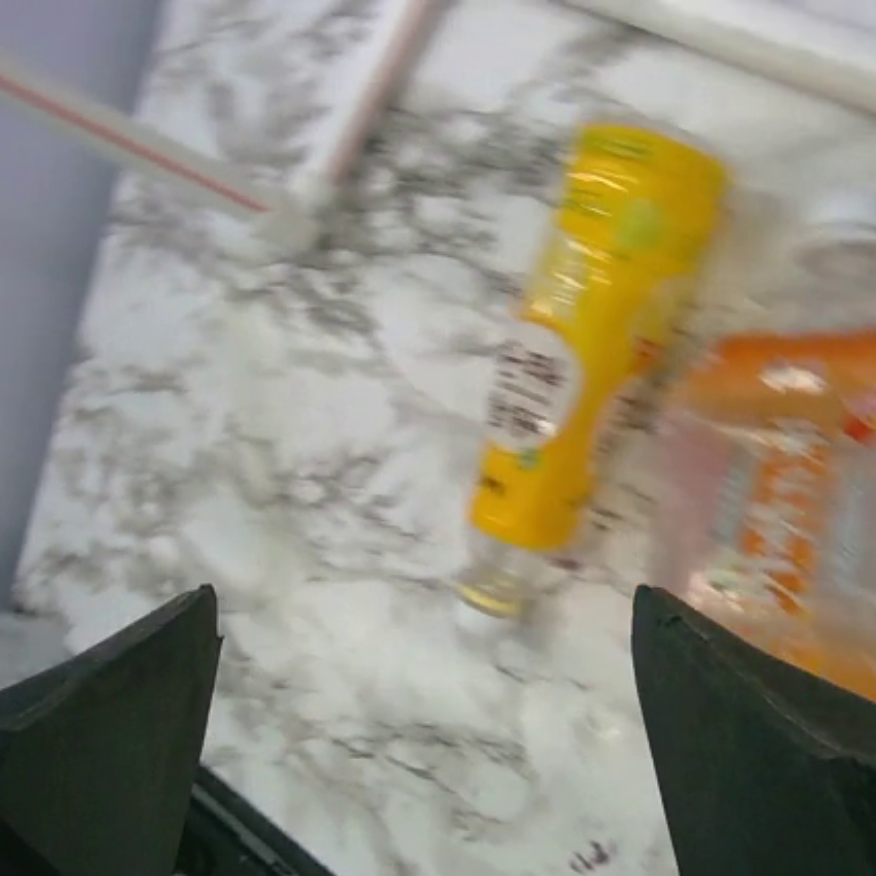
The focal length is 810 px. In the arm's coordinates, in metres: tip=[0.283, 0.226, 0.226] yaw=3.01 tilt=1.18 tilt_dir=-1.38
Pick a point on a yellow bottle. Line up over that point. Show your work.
Yellow bottle: at (642, 196)
Spot straight below the gripper: (776, 636)
Error right in the image ≈ -0.012 m
Error up in the image ≈ 0.159 m
Image right, in the arm's axes = (cos(yaw), sin(yaw)) = (cos(3.01), sin(3.01)) = (-0.991, 0.131)
Image up, in the arm's axes = (-sin(yaw), cos(yaw)) = (-0.131, -0.991)
Move = error right × image right + error up × image up = -0.012 × (-0.991, 0.131) + 0.159 × (-0.131, -0.991) = (-0.009, -0.159) m
Goal = tip + move = (0.283, 0.226) + (-0.009, -0.159) = (0.274, 0.067) m
Length of the move = √((-0.009)² + (-0.159)²) = 0.159 m
Lined up already (within 0.02 m)? 0.159 ≥ 0.02, so no
